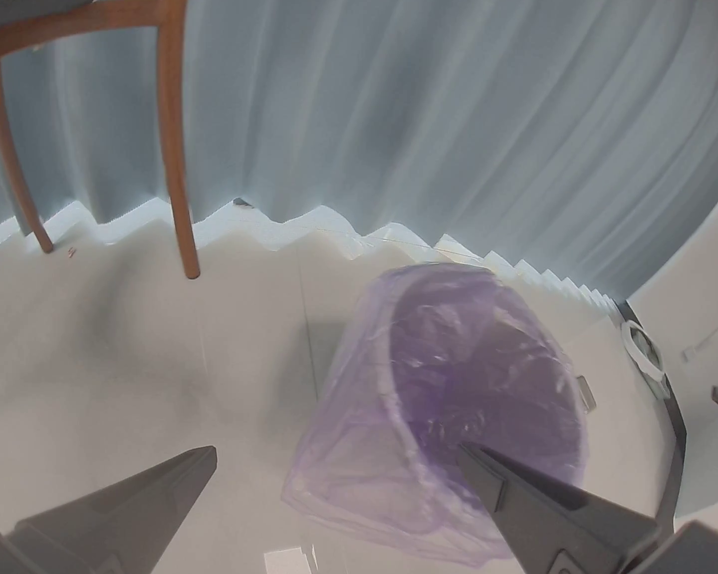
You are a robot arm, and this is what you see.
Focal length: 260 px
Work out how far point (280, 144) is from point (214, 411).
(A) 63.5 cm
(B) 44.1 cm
B
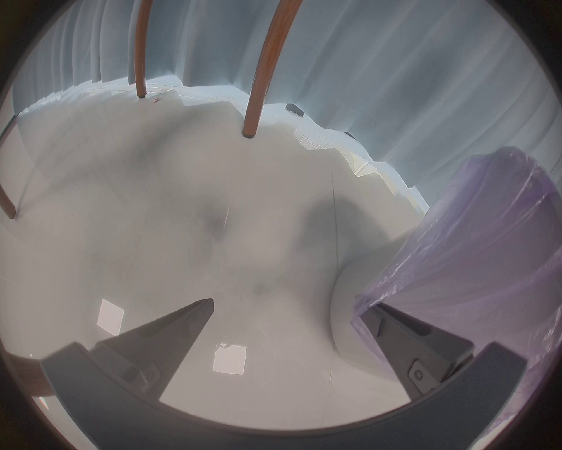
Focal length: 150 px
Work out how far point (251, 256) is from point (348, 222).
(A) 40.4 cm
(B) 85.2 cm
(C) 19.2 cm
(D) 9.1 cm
C
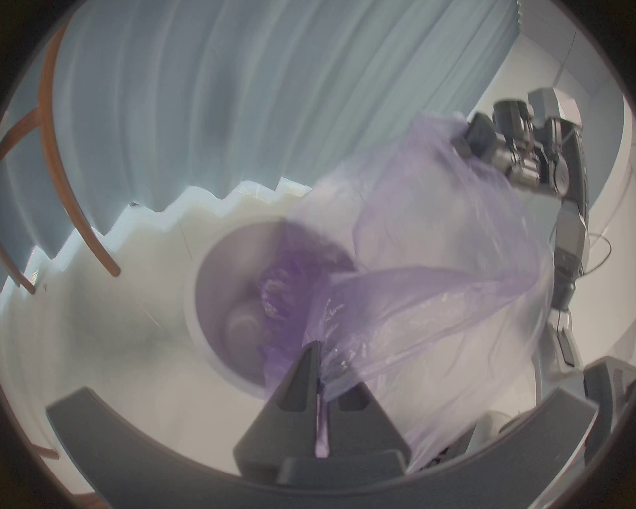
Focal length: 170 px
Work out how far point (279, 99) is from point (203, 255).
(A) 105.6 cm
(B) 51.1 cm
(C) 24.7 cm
B
